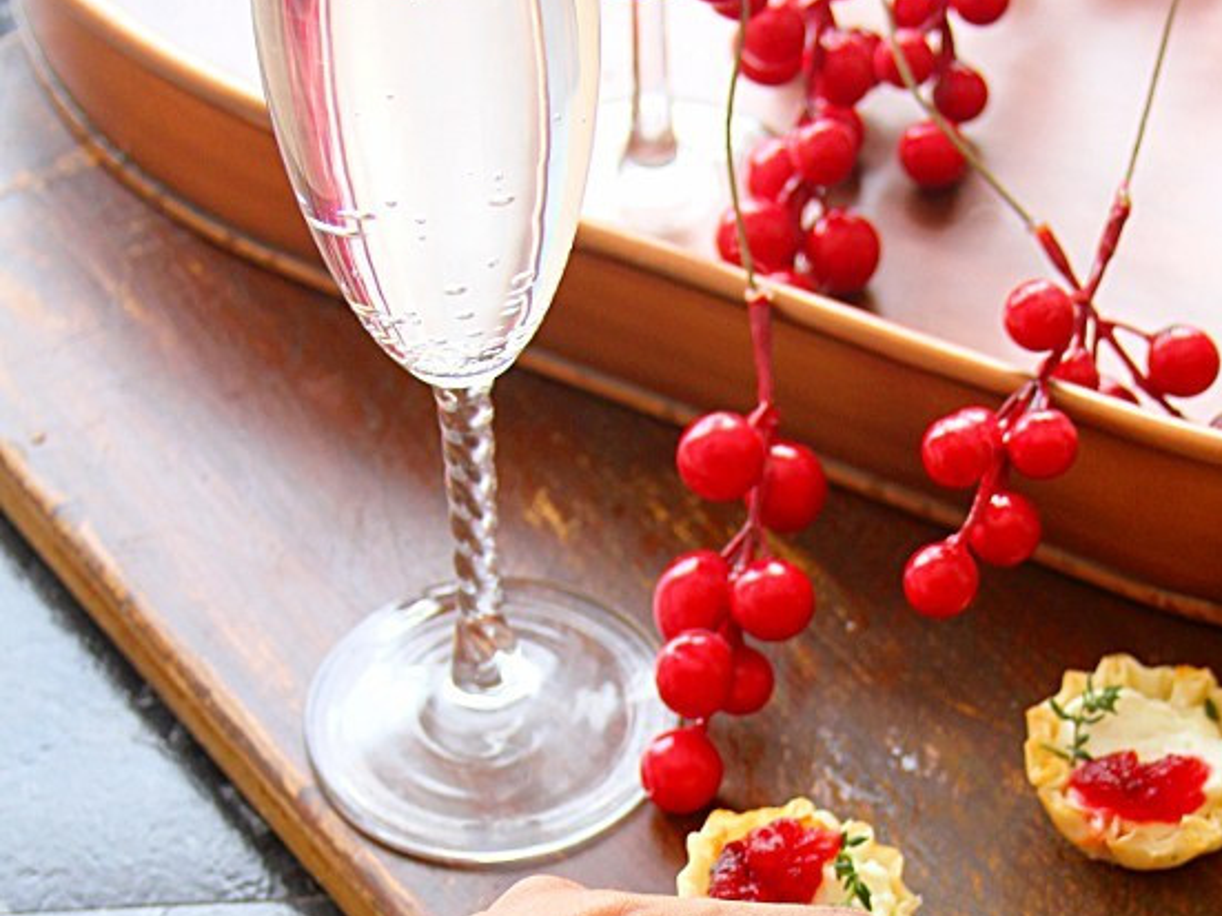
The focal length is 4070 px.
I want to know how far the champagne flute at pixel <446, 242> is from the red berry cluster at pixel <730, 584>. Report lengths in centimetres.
approximately 11.9 cm
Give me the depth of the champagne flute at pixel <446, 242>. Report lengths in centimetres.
approximately 67.4 cm
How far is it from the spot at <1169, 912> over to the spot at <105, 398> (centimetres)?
approximately 25.6 cm
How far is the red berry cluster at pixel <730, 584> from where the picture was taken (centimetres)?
approximately 77.2 cm
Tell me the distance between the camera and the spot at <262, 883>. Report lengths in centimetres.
approximately 78.7 cm
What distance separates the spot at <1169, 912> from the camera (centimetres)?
approximately 75.0 cm
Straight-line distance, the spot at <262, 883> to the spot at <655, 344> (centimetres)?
approximately 13.8 cm
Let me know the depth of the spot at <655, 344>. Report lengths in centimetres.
approximately 82.7 cm
